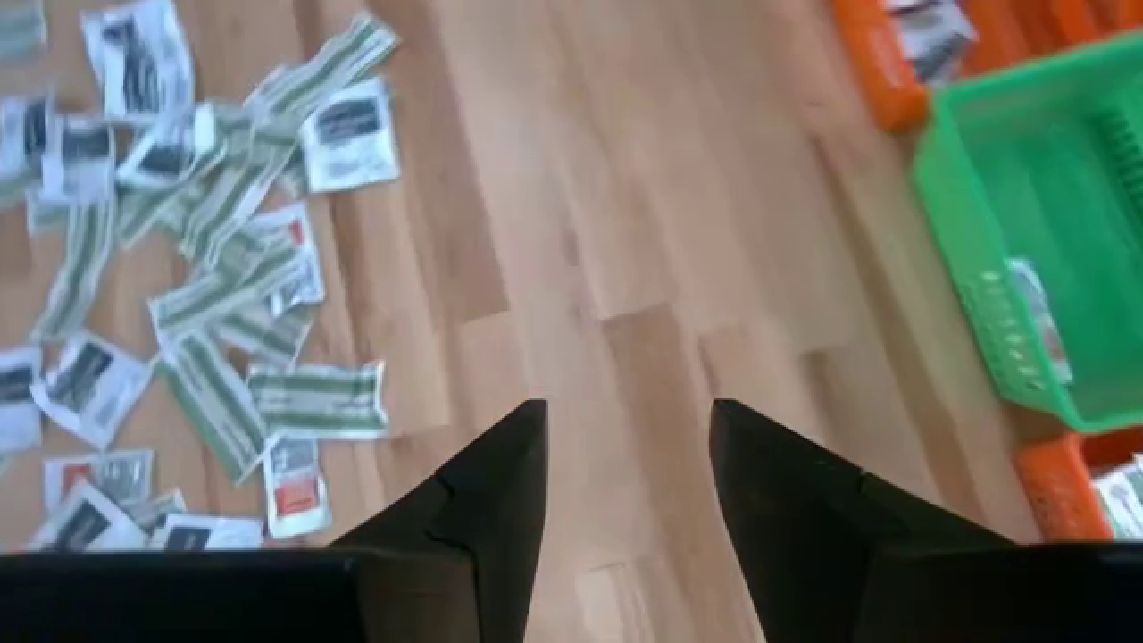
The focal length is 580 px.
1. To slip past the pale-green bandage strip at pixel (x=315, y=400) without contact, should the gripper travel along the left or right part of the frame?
right
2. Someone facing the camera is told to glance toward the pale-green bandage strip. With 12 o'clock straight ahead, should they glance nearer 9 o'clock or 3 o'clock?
3 o'clock
